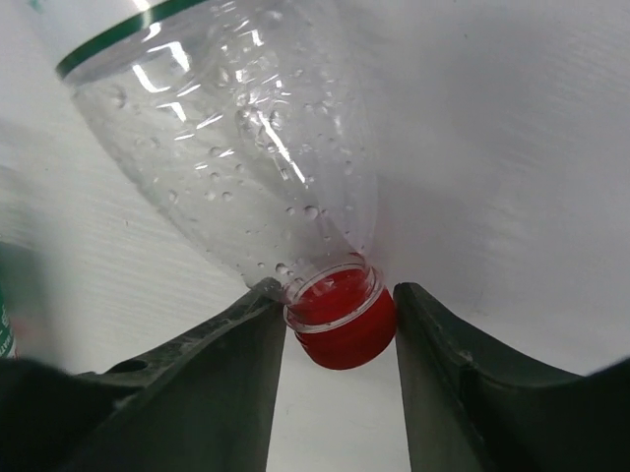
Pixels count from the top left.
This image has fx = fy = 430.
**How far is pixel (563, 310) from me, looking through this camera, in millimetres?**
165

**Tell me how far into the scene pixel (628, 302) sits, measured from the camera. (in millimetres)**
160

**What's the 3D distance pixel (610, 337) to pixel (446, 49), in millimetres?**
138

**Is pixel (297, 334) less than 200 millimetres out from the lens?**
yes

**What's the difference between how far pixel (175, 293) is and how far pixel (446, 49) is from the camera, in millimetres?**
54

